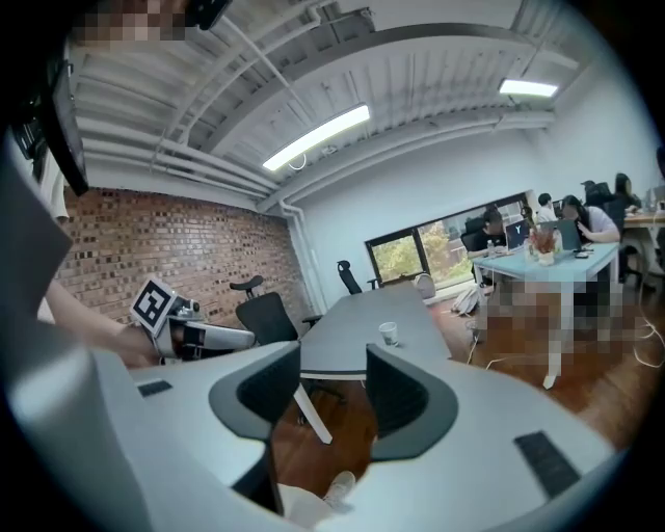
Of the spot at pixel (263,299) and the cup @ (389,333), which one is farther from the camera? Looks like the spot at pixel (263,299).
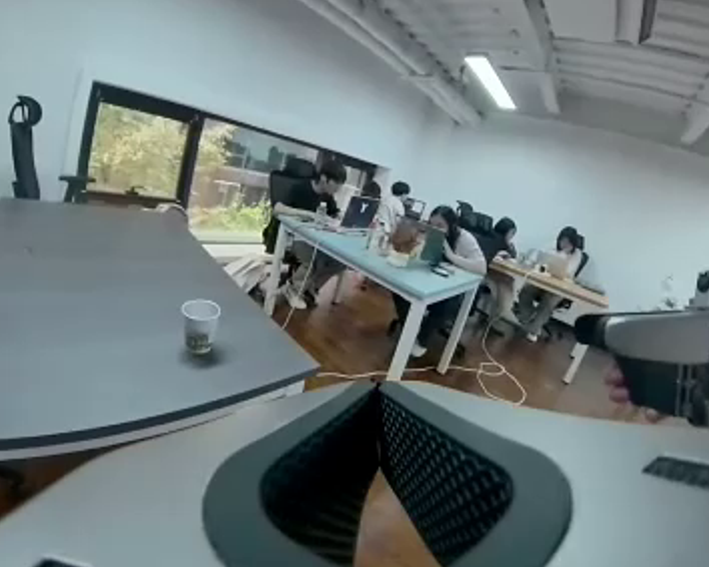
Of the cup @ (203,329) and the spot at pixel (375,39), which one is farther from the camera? Looks like the spot at pixel (375,39).
